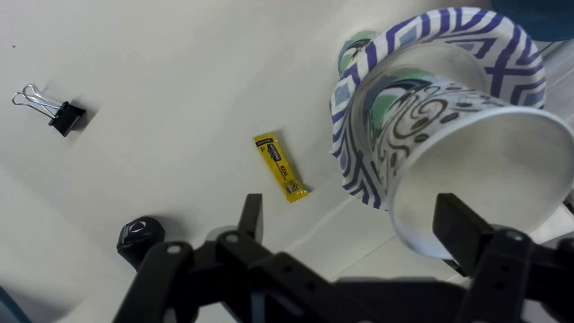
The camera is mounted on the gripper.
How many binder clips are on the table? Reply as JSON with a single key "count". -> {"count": 1}
Is the binder clip at (x=66, y=118) nearer than 6 inches to the camera or not? -> no
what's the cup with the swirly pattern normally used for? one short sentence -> It's normally used for holding drinks.
For this image, determine the depth of the spot at pixel (x=499, y=237). Report lengths in inches. -> 4.6 inches
Quick check: how far is the spot at pixel (x=397, y=274) from the spot at pixel (x=465, y=39) (inches)? -> 18.2 inches
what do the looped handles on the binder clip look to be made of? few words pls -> Shiny metal wire
